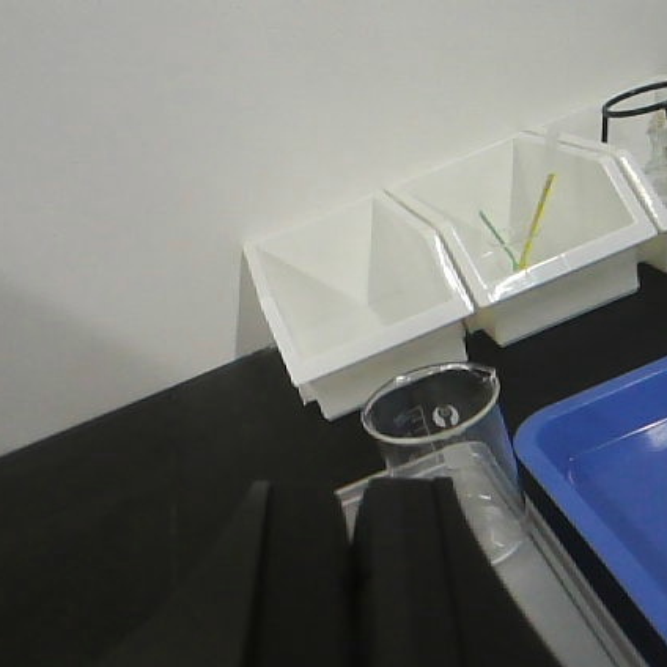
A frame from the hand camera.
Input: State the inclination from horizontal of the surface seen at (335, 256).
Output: 90°
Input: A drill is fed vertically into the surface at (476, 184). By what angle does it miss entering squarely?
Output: 86°
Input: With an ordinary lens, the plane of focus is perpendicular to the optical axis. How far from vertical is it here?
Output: 23°
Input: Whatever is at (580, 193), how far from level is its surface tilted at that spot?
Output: 79°
